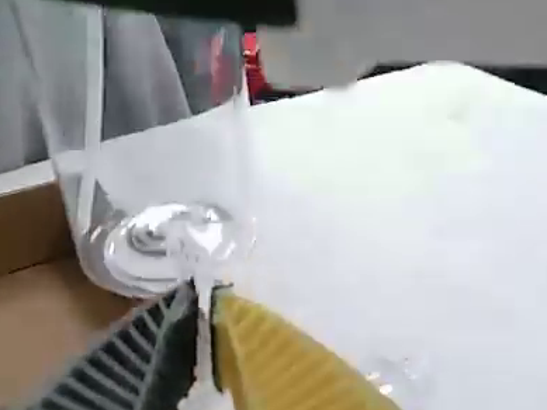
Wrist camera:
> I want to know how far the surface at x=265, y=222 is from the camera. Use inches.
Close to 17.1 in.
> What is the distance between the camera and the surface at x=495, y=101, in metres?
It's about 0.640 m away.
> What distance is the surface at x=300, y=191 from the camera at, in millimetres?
About 471 mm.
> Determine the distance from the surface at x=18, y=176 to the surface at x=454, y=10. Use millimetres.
Best guess: 451 mm.
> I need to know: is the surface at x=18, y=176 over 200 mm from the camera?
Yes
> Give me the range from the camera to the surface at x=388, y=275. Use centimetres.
Estimated at 38.9 cm.
